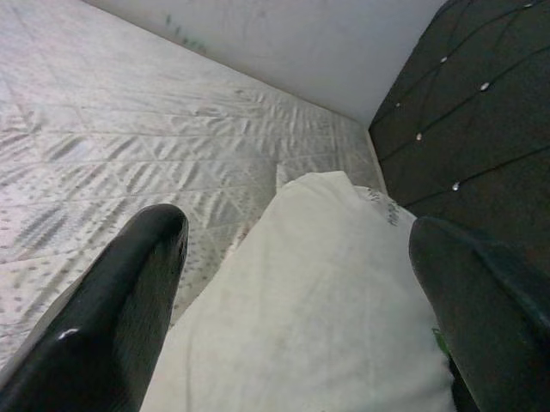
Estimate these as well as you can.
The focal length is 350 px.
the pillow at (x=326, y=284)/the surface at (x=452, y=150) closer to camera - the pillow at (x=326, y=284)
the surface at (x=323, y=14) rearward offset from the surface at (x=84, y=248) - 68 centimeters
the surface at (x=467, y=50) observed depth - 85 centimeters
further back: the surface at (x=477, y=105) or the surface at (x=346, y=122) - the surface at (x=346, y=122)
measured distance the pillow at (x=326, y=284) to the surface at (x=452, y=150) - 53 centimeters
estimated depth of the surface at (x=161, y=127) - 79 centimeters
